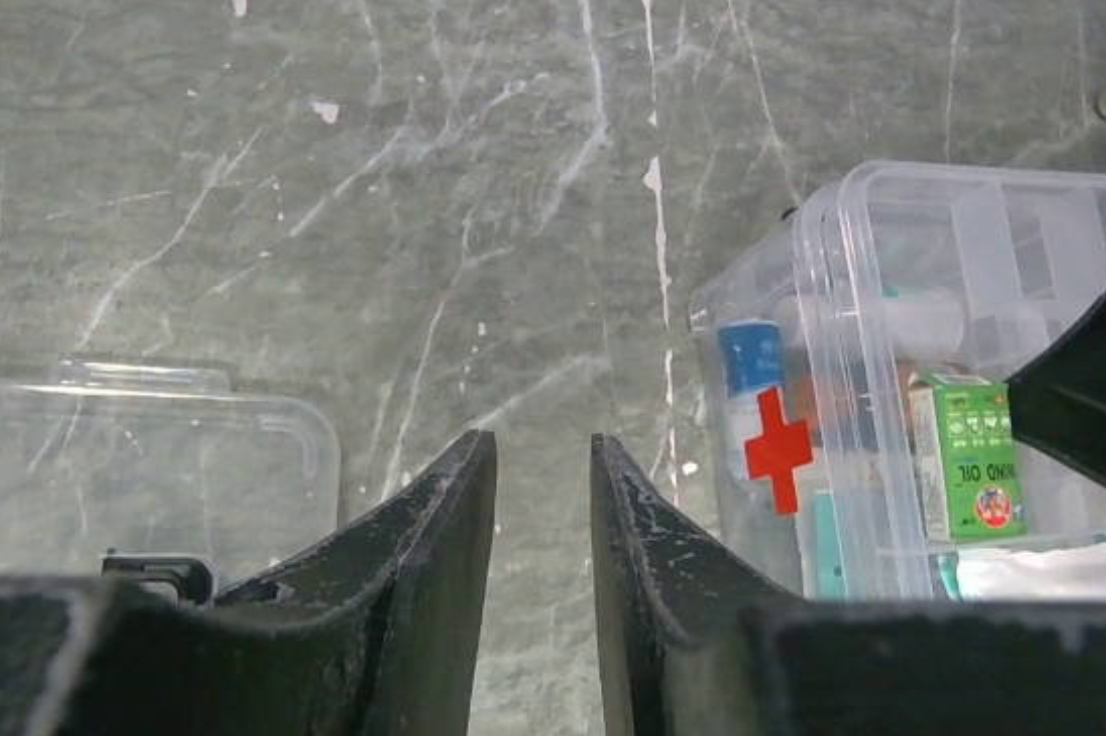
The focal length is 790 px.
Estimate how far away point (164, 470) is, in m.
0.338
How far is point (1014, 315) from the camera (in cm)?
31.9
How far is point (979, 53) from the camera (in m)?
0.551
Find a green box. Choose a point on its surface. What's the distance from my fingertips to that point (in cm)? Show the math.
Where the fingertips would meet: pixel (579, 455), depth ≈ 14.9 cm
Green box: pixel (967, 470), depth ≈ 28.9 cm
Ahead = object depth - fingertip depth = 28.9 - 14.9 = 14.0 cm
Right of the fingertips ≈ 14.4 cm
Down from the fingertips ≈ 2.4 cm
Distance = sqrt(ahead^2 + right^2 + down^2) = sqrt(14.0^2 + 14.4^2 + 2.4^2) = 20.2 cm
